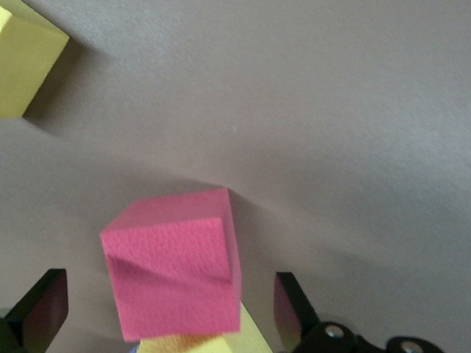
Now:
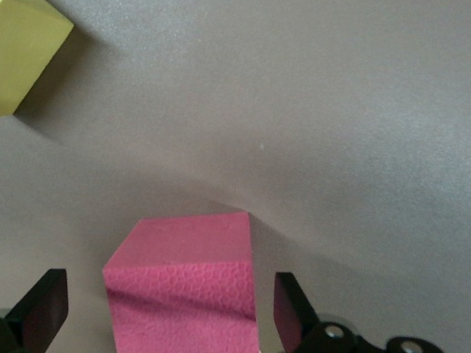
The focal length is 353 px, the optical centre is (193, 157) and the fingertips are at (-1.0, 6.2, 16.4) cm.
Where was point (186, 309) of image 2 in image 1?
[173, 271]
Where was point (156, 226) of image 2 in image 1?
[147, 202]
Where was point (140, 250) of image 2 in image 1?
[132, 218]
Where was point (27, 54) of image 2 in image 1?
[32, 63]
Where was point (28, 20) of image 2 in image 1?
[31, 34]
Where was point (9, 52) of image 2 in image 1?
[17, 61]
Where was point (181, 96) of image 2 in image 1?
[163, 91]
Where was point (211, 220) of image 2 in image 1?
[195, 195]
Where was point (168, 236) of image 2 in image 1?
[157, 208]
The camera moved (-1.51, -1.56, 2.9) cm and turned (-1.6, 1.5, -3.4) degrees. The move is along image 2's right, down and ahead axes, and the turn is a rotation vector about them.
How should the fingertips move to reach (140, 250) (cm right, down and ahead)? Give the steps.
In image 1: (132, 218)
Lens distortion: small
Corrected for the turn = (132, 218) rotated by (1.6, -1.5, 3.4) degrees = (119, 204)
Disparity in y = 204 - 250 = -46 px
Pixels from centre = 204 - 157 = 47 px
Depth = (focal length * move down - pixels from centre * move ahead) / disparity = (353 * (-1.56) - 47 * 2.9) / (-46) = (-550.68 - 136.3) / (-46) = -686.98 / (-46) = 14.9 cm
Right of the camera = (x - centre x) * depth / focal length = (140 - 193) * 14.9 / 353 = -2.2 cm
Down from the camera = (y - centre y) * depth / focal length = (250 - 157) * 14.9 / 353 = 3.9 cm
Offset = (right, down, depth) - fingertips = (-2.2, 3.9, 14.9) - (-1.0, 6.2, 16.4) = (-1.2, -2.3, -1.5) cm
Between the fingers? no
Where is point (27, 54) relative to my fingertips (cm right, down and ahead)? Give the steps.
In image 1: (32, 63)
Lens distortion: small
Corrected for the turn = (32, 63) rotated by (1.6, -1.5, 3.4) degrees = (26, 41)
Disparity in y = 41 - 54 = -13 px
Pixels from centre = 41 - 157 = -116 px
Depth = (focal length * move down - pixels from centre * move ahead) / disparity = (353 * (-1.56) - (-116) * 2.9) / (-13) = (-550.68 - (-336.4)) / (-13) = -214.28 / (-13) = 16.5 cm
Right of the camera = (x - centre x) * depth / focal length = (27 - 193) * 16.5 / 353 = -7.8 cm
Down from the camera = (y - centre y) * depth / focal length = (54 - 157) * 16.5 / 353 = -4.8 cm
Offset = (right, down, depth) - fingertips = (-7.8, -4.8, 16.5) - (-1.0, 6.2, 16.4) = (-6.8, -11.0, 0.1) cm
Between the fingers? no
